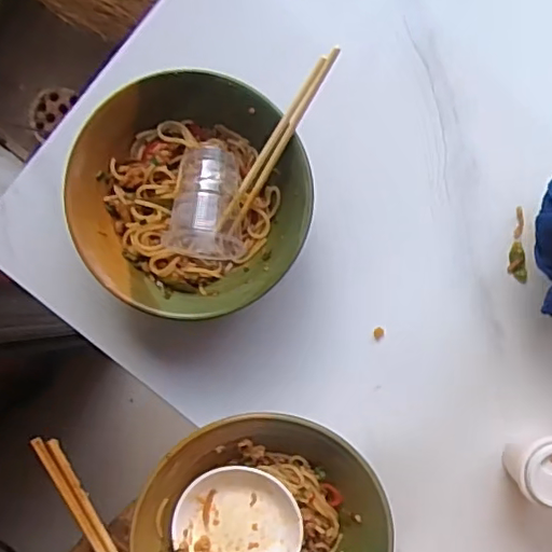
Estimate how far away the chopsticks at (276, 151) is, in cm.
48.1
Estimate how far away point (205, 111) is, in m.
0.472
